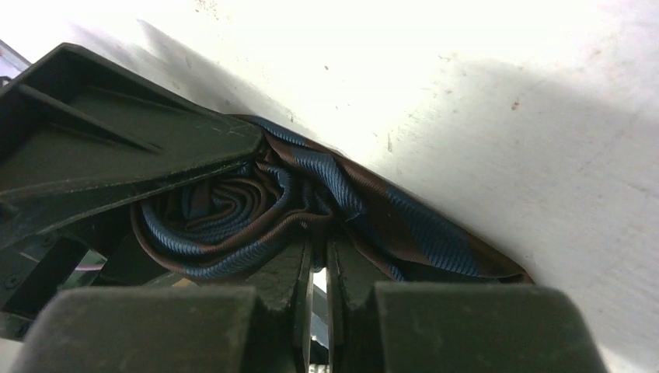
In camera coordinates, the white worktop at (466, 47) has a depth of 5.8 cm.
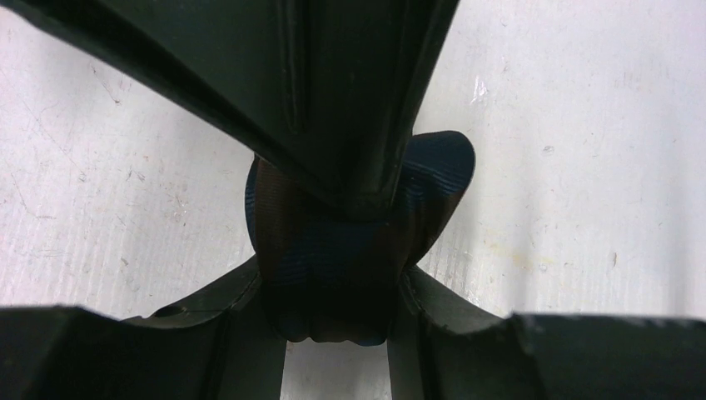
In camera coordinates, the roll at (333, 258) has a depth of 9.9 cm.
